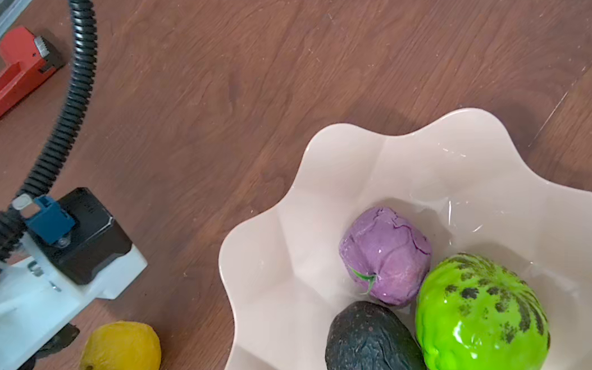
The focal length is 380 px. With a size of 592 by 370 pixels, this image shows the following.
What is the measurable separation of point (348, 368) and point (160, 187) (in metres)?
0.228

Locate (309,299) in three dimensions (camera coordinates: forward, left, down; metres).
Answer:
(0.277, -0.011, 0.081)

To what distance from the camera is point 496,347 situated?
0.573 feet

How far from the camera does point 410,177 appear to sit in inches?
10.22

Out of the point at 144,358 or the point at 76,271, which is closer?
the point at 76,271

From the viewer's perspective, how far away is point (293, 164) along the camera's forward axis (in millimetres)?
331

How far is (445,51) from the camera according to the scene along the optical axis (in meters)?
0.325

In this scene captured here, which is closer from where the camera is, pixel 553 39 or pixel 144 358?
pixel 144 358

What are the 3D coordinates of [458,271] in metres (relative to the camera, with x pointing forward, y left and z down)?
(0.204, -0.093, 0.046)

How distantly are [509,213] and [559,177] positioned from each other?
0.233ft

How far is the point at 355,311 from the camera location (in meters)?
0.227

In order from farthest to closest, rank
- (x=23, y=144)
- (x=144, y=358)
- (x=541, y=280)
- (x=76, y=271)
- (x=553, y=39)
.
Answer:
1. (x=23, y=144)
2. (x=553, y=39)
3. (x=144, y=358)
4. (x=541, y=280)
5. (x=76, y=271)

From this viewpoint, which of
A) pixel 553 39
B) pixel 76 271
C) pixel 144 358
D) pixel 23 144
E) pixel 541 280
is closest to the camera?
pixel 76 271

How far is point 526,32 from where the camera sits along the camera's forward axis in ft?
1.019

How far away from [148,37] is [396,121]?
262 mm

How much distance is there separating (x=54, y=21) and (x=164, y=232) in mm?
267

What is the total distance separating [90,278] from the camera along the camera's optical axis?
0.199 metres

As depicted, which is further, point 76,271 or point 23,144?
point 23,144

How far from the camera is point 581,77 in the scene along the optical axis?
0.287 metres

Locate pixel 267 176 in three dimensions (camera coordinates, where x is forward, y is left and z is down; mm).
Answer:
(331, 23, -5)

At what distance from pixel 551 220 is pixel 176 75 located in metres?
0.340

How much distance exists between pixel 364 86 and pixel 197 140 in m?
0.156

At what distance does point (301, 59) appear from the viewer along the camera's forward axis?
0.358 metres
